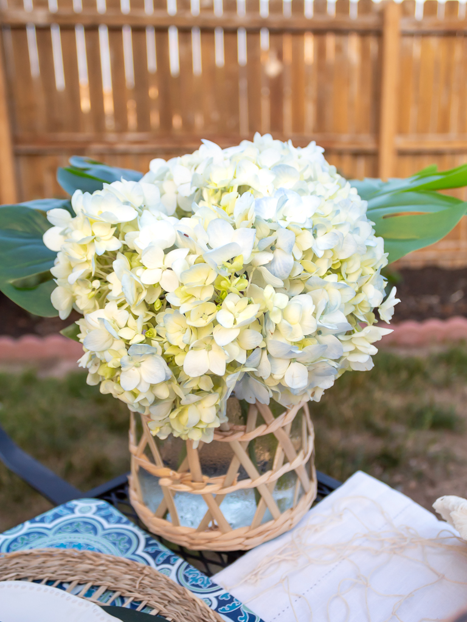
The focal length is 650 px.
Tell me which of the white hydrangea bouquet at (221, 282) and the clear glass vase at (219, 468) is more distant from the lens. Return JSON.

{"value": "clear glass vase"}

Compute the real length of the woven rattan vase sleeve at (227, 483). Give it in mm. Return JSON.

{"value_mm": 158}

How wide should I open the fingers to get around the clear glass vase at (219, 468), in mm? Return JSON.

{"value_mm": 148}

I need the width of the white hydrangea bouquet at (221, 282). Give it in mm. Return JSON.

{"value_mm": 242}

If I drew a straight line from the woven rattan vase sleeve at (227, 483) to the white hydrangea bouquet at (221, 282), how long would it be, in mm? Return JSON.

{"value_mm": 181}

